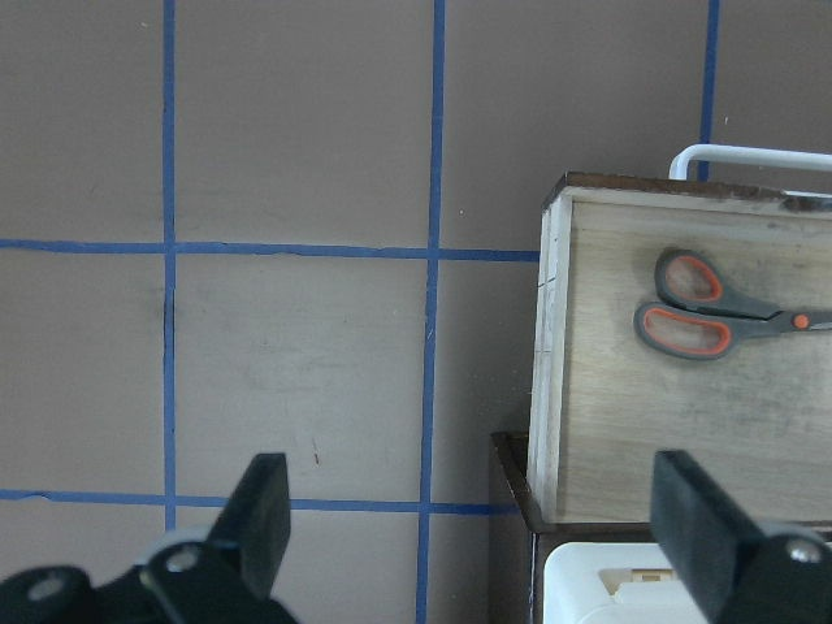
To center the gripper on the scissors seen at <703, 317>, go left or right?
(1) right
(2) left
1
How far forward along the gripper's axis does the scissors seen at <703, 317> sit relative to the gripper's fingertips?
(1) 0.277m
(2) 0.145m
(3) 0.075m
1
